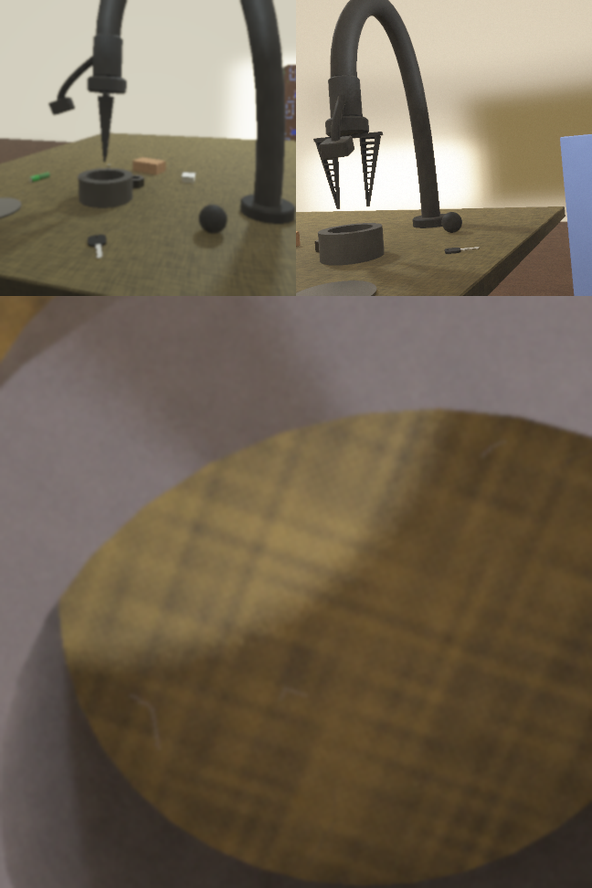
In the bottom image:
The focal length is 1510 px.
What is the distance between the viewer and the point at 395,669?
18.7 cm

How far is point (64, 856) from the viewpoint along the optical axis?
0.527 ft

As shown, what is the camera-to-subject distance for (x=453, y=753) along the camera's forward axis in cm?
19.2

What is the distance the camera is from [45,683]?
0.169 meters

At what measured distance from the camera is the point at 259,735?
0.190 meters
